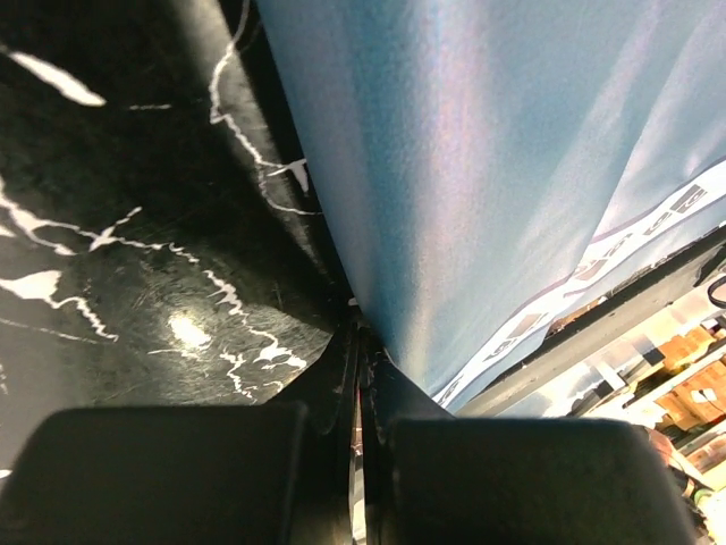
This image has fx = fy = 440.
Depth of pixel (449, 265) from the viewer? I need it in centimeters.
It's 11.2 cm away.
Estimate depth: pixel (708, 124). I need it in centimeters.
Estimated at 16.1 cm.
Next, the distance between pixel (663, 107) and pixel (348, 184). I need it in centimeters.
11.0 cm
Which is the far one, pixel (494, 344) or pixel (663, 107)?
Pixel (494, 344) is further.
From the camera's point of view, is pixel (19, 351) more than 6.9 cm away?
Yes.
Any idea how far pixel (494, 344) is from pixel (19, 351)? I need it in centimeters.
roughly 15.5 cm
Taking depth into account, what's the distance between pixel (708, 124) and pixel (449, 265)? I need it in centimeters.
Roughly 12.7 cm.
